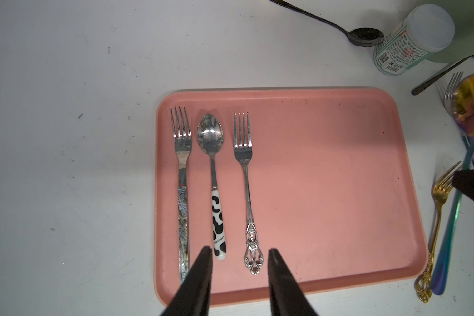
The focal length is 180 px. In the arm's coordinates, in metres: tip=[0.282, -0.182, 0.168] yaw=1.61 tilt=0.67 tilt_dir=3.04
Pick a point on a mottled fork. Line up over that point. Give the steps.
Mottled fork: at (182, 213)
Where the gripper would land: (229, 215)
Gap right in the image ~ -0.062 m
Gap up in the image ~ 0.003 m
Image right, in the arm's axes = (cos(yaw), sin(yaw)) = (cos(1.61), sin(1.61)) = (-0.039, 0.999)
Image up, in the arm's axes = (-sin(yaw), cos(yaw)) = (-0.999, -0.039)
Move = gap right * image right + gap up * image up = -0.062 * (-0.039, 0.999) + 0.003 * (-0.999, -0.039) = (-0.001, -0.062) m
New position = tip + move = (0.282, -0.182) + (-0.001, -0.062) = (0.281, -0.244) m
Length of the move = sqrt((-0.001)**2 + (-0.062)**2) = 0.062 m
Lined up before moving (within 0.02 m)? 0.062 >= 0.02, so no
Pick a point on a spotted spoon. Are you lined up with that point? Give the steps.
Spotted spoon: at (211, 136)
Where the gripper would land: (229, 215)
Gap right in the image ~ -0.028 m
Gap up in the image ~ 0.101 m
Image right, in the arm's axes = (cos(yaw), sin(yaw)) = (cos(1.61), sin(1.61)) = (-0.039, 0.999)
Image up, in the arm's axes = (-sin(yaw), cos(yaw)) = (-0.999, -0.039)
Move = gap right * image right + gap up * image up = -0.028 * (-0.039, 0.999) + 0.101 * (-0.999, -0.039) = (-0.100, -0.032) m
New position = tip + move = (0.282, -0.182) + (-0.100, -0.032) = (0.182, -0.214) m
Length of the move = sqrt((-0.100)**2 + (-0.032)**2) = 0.105 m
Lined up (within 0.02 m)? 0.105 >= 0.02, so no
